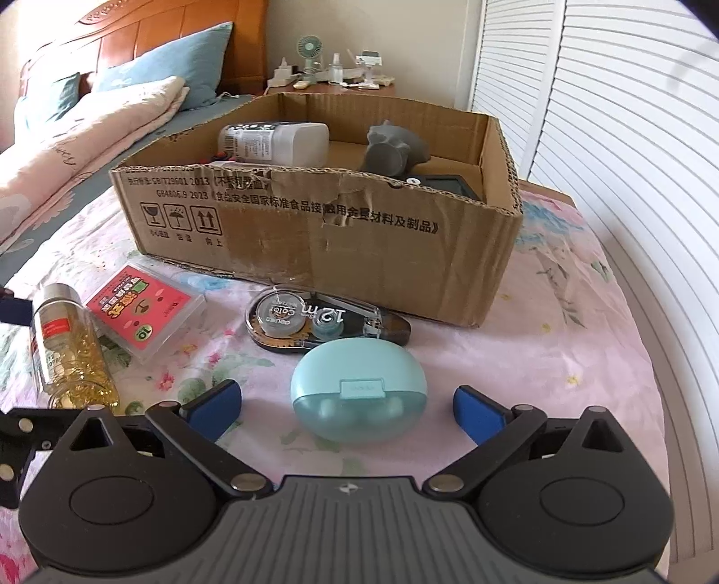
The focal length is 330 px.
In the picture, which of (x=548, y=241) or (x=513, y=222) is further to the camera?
(x=548, y=241)

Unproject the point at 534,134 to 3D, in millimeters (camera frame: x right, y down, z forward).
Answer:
(401, -372, 566)

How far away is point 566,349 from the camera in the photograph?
0.167 meters

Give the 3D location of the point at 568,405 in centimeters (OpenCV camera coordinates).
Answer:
(11.5, 5.1, 14.1)

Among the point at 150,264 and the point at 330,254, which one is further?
the point at 150,264

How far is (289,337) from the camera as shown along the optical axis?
0.171 metres

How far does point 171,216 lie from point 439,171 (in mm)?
248

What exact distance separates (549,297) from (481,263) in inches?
3.79

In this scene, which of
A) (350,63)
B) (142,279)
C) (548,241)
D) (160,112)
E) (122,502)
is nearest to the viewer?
(122,502)

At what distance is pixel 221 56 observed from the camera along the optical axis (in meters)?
0.904

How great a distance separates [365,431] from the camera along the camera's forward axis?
12.9 centimetres

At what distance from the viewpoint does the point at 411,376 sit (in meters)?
0.138

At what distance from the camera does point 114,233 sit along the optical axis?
254mm

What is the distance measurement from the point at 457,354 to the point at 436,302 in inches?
1.17

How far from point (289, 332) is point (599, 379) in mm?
178

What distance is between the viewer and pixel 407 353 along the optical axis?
0.151 m

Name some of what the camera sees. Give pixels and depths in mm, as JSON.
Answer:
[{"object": "tape dispenser", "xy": [315, 324], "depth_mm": 170}, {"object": "cardboard box", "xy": [315, 252], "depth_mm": 169}, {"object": "floral pink bedsheet", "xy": [562, 342], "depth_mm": 171}, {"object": "earbud case", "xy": [360, 395], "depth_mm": 130}]

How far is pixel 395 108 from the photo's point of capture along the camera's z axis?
0.312m
